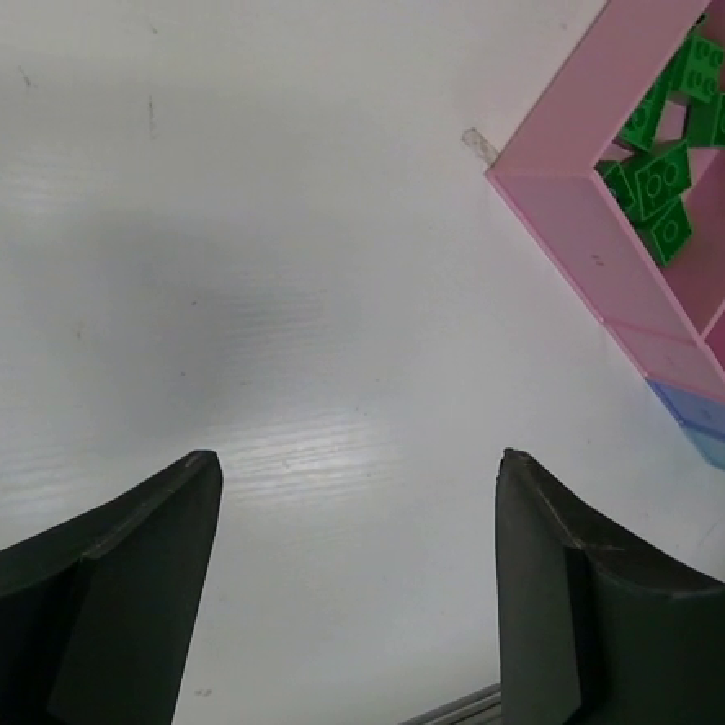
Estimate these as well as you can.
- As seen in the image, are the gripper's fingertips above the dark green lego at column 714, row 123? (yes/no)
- No.
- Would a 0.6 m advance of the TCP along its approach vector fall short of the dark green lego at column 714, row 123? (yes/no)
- No.
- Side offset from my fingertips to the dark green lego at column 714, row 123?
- 9 in right.
